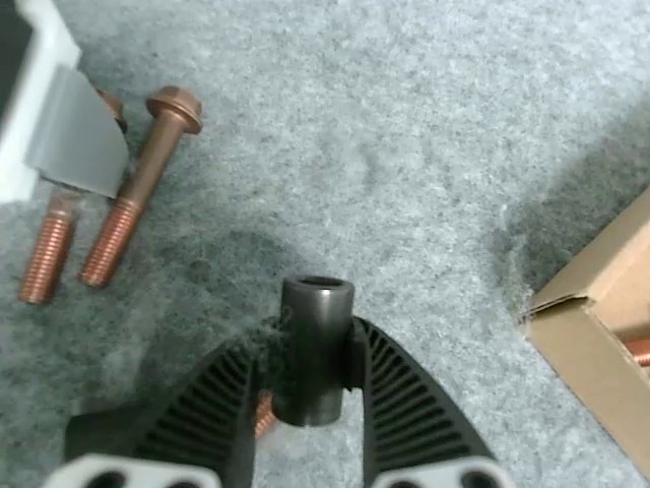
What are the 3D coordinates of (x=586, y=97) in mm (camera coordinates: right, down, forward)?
(117, -69, 215)

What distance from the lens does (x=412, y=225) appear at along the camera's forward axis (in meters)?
0.174

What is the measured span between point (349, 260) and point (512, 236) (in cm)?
6.8

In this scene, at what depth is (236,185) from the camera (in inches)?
6.51

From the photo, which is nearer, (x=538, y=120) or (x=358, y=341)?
(x=358, y=341)

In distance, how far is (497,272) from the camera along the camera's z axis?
0.574ft

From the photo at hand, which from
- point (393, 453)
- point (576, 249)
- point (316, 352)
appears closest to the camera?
point (393, 453)

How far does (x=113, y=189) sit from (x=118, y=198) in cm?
1.8

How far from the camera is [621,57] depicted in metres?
0.229

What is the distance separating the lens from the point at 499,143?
19.5 cm

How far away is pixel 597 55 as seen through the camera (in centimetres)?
22.6

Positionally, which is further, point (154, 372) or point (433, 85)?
point (433, 85)

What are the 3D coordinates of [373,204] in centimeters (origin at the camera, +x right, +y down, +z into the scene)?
(1.4, -1.5, 17.4)

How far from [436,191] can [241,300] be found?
3.41 inches

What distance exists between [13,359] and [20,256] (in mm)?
31

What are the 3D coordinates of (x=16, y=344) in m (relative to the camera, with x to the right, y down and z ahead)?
(-0.094, 0.029, 0.135)

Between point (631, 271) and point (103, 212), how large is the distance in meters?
0.201

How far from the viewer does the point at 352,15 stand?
0.664 ft

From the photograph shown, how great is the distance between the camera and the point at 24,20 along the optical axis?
0.297 ft

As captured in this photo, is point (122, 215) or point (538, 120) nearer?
point (122, 215)

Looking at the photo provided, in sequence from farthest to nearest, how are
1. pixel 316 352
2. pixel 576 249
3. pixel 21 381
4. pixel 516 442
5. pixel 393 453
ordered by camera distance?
1. pixel 576 249
2. pixel 516 442
3. pixel 21 381
4. pixel 316 352
5. pixel 393 453

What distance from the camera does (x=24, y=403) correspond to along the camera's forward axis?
5.15 inches
